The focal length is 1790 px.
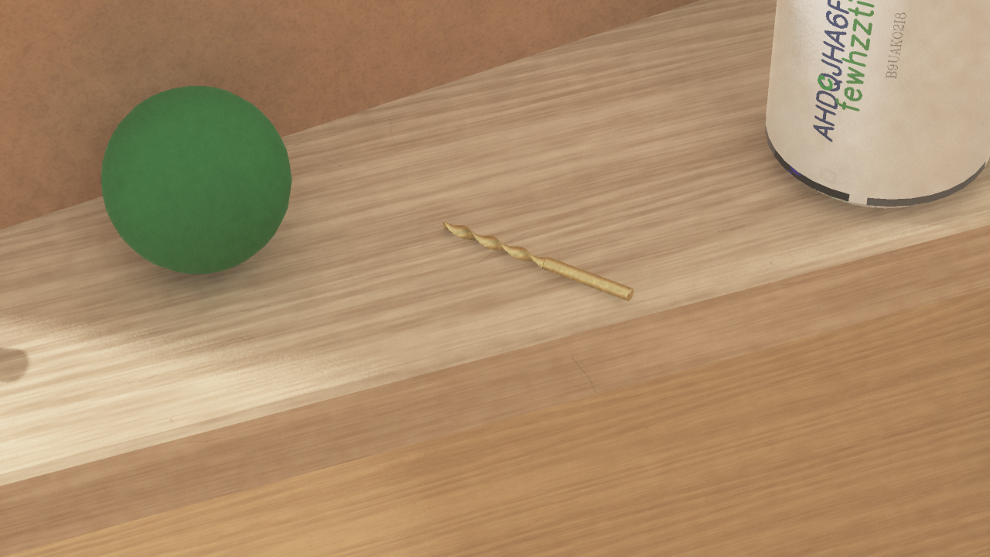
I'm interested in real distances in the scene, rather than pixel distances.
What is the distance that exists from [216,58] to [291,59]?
0.023 meters

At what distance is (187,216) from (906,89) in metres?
0.189

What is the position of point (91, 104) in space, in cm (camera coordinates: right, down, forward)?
(-11.2, -4.8, 49.5)

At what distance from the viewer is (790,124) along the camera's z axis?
49.6 centimetres

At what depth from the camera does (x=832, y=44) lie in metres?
0.466

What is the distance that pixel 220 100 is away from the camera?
1.538 ft

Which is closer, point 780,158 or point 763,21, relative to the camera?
point 780,158

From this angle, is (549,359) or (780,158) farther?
(780,158)

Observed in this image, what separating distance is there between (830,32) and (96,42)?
196 mm

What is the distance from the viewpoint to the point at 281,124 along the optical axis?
53.0cm

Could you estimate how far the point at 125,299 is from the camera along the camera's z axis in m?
0.486

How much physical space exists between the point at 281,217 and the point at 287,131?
61 millimetres

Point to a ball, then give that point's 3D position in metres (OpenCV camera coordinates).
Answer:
[196, 179], at (-0.076, -0.025, 0.457)

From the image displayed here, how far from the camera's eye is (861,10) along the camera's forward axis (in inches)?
17.87

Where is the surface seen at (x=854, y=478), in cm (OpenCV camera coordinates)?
(31.8, 17.7, 158.2)

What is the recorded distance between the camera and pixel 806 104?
48.5 centimetres

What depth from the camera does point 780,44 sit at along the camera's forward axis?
0.488m

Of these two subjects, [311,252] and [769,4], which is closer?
[311,252]
